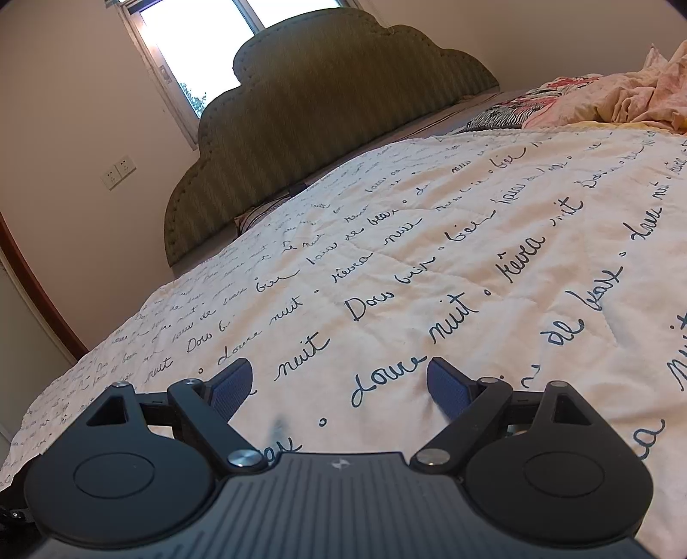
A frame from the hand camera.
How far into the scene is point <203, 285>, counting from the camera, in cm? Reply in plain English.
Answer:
The scene depth at point <203, 285> is 54.1 cm.
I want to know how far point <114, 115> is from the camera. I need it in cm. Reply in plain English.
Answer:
From the look of it, point <114, 115> is 108.6 cm from the camera.
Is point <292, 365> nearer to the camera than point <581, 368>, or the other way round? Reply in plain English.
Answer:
Between point <581, 368> and point <292, 365>, the lens is nearest to point <581, 368>.
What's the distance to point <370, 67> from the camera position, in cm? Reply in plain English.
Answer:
From the lens, point <370, 67> is about 141.4 cm away.
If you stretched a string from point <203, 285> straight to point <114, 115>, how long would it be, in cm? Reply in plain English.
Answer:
The distance separating point <203, 285> and point <114, 115> is roughly 132.5 cm.
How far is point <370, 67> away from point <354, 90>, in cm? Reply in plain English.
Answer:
Measured in 3D, the distance from point <370, 67> to point <354, 90> is 18.0 cm.
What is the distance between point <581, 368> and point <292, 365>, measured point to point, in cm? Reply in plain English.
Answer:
Between point <581, 368> and point <292, 365>, the distance is 18.6 cm.
